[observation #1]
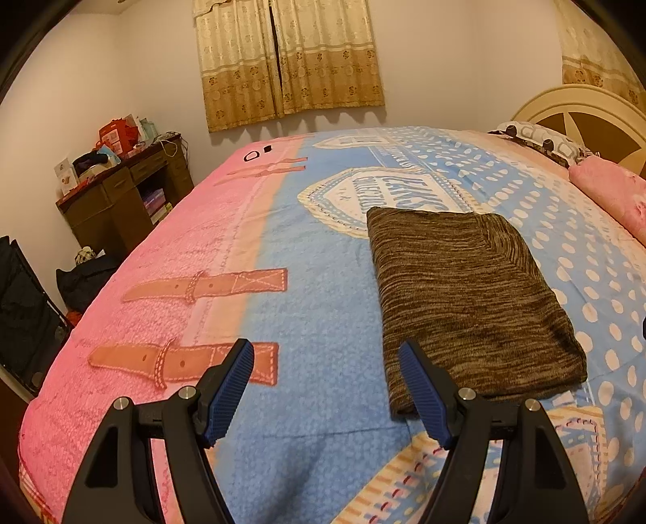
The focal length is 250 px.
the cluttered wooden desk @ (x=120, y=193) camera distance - 1.067 meters
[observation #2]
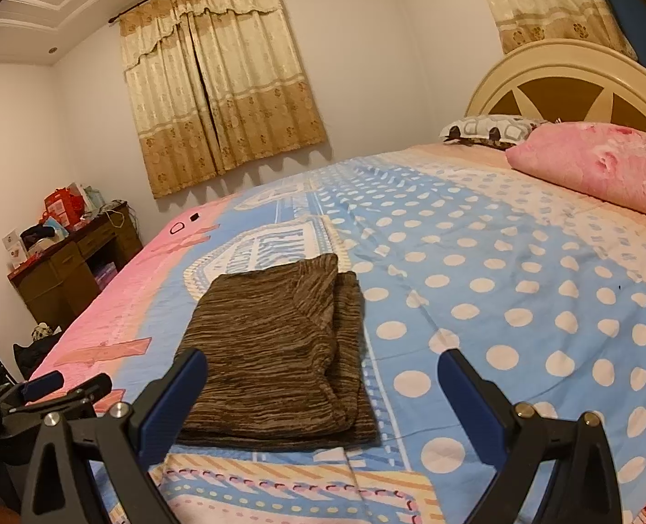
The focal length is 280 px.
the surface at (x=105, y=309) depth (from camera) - 0.482 meters
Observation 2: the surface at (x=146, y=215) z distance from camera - 2.062 meters
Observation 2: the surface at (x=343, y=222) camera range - 0.569 meters
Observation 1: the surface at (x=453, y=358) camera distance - 0.163 meters
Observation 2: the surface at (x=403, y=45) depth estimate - 1.700 meters
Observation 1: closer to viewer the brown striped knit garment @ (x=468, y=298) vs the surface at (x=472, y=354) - The surface at (x=472, y=354)
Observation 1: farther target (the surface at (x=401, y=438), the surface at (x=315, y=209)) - The surface at (x=315, y=209)
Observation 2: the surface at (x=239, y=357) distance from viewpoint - 0.246 meters
